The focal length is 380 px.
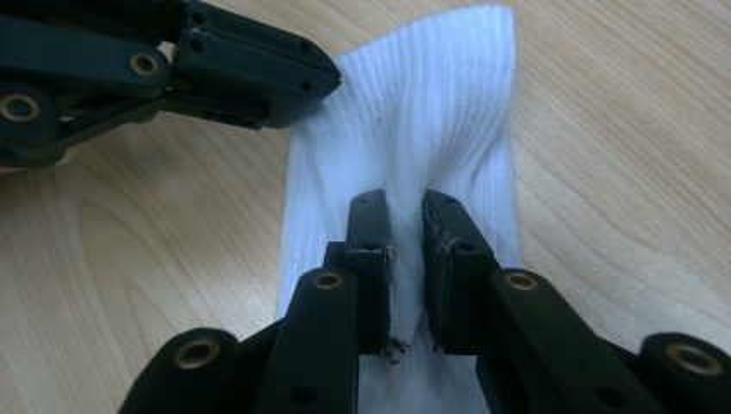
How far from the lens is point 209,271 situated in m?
0.123

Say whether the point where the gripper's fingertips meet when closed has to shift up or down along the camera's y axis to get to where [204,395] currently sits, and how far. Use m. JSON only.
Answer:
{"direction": "down", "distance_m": 0.018}

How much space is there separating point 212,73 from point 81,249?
9.4 centimetres

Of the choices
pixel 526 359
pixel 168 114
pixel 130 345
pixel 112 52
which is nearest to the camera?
pixel 526 359

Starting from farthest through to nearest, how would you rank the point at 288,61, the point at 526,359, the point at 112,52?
the point at 288,61, the point at 112,52, the point at 526,359

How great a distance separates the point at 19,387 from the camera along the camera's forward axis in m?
0.121

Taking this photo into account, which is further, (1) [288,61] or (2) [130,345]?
(2) [130,345]

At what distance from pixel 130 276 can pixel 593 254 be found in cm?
14.7

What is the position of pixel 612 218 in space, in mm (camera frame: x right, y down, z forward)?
(73, 3, 109)

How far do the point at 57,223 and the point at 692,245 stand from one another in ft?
0.680

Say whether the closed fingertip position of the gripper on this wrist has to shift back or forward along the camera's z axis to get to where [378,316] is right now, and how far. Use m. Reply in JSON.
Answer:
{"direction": "back", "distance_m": 0.039}

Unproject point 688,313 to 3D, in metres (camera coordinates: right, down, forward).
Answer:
(0.087, 0.029, 0.100)

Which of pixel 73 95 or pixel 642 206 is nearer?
pixel 73 95

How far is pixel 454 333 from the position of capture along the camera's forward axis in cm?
7.5

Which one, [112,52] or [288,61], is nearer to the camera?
[112,52]

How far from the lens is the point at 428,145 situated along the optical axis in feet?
0.302

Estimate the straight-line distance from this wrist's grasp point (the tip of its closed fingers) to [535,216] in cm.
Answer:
4.3

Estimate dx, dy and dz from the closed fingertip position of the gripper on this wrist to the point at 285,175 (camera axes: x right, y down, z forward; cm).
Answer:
(-3.6, -1.7, 1.7)

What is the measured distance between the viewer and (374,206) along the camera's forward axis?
0.089 m

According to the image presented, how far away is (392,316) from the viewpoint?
87mm

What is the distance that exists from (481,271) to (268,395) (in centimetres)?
4.4

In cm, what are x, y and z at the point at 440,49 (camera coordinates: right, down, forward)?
(1.9, -3.9, 9.3)

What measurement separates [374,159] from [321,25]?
7.6 centimetres

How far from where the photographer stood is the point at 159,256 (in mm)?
127

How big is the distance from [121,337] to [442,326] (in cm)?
10.6

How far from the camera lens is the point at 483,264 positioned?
0.071m

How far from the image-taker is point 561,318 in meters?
0.057
